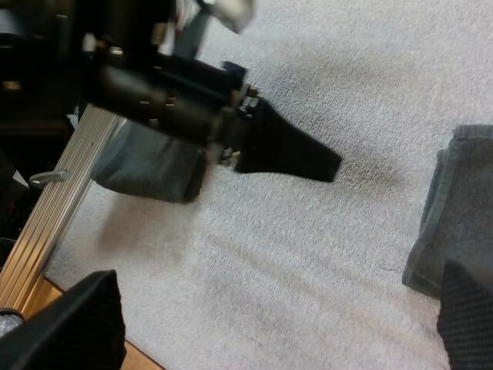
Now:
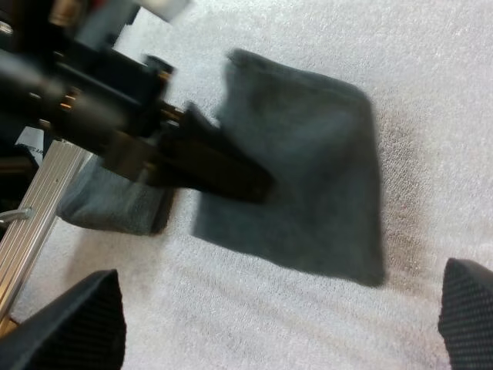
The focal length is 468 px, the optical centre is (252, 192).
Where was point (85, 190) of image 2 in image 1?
[120, 155]
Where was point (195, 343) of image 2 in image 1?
[224, 312]
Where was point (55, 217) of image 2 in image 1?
[90, 180]
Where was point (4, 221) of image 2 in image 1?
[40, 182]
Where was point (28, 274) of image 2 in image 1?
[62, 235]
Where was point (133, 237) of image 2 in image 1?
[166, 203]
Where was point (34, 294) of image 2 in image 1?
[68, 255]
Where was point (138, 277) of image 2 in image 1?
[170, 243]
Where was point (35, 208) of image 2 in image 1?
[71, 170]
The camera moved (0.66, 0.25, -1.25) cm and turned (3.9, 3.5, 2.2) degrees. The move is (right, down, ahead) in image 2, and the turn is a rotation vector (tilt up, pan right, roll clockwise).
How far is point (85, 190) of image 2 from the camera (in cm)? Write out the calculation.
Same point in image 1: (120, 155)
Lens distortion: small
Without the rotation = (120, 155) rotated by (-3.9, -3.5, -2.2) degrees = (88, 192)
Disparity in x = 88 − 85 = 3 px, too small to triangulate
Depth by eye ≈ 61.5 cm
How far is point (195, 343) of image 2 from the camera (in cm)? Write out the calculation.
Same point in image 1: (224, 312)
Lens distortion: small
Without the rotation = (224, 312) rotated by (-3.9, -3.5, -2.2) degrees = (200, 349)
Disparity in y = 349 − 343 = 6 px, too small to triangulate
Depth by eye ≈ 50.7 cm
